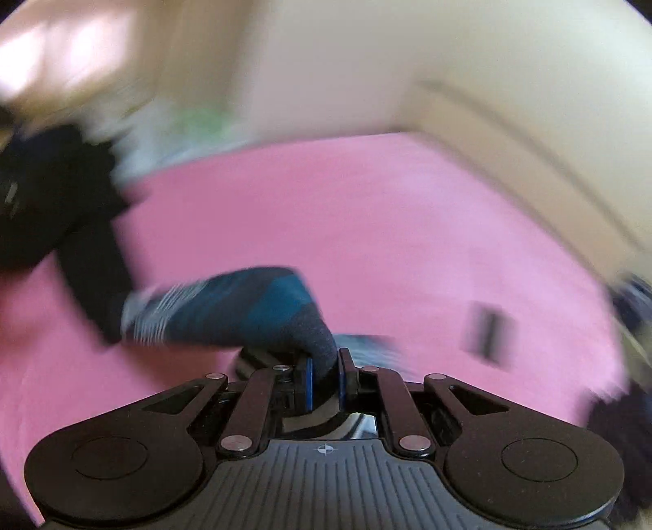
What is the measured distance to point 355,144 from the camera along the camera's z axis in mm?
1111

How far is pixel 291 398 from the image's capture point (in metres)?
0.091

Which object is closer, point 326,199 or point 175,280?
point 175,280

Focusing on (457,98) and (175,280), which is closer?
(175,280)

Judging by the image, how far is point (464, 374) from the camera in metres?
0.490

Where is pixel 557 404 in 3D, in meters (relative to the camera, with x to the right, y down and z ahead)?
(0.574, 0.291, 0.508)

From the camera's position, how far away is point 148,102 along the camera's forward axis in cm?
91.1

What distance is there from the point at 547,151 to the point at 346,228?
52.64 inches

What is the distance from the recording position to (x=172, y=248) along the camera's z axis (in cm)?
48.4

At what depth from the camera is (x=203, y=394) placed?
78 millimetres

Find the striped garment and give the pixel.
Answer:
[244,310]

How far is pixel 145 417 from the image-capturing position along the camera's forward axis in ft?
0.198

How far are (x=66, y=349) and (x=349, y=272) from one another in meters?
0.502

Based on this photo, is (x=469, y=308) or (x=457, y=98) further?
(x=457, y=98)

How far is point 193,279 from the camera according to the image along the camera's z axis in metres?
0.457

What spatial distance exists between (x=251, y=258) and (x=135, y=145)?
55.5cm

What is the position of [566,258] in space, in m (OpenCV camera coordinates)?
(1.310, -0.125, 1.190)

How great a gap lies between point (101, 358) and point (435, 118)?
1751 millimetres
